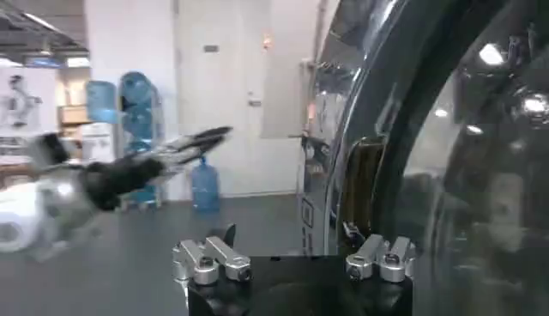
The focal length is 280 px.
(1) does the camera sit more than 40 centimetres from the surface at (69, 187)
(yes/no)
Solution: no
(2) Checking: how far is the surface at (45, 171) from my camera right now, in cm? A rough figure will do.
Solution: 31 centimetres
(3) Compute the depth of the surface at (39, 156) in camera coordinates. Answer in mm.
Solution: 315 millimetres
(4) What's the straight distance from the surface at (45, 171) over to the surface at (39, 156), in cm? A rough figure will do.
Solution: 2 centimetres
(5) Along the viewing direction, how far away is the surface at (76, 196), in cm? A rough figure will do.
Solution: 31 centimetres
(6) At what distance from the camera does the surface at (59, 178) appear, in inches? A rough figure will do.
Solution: 12 inches
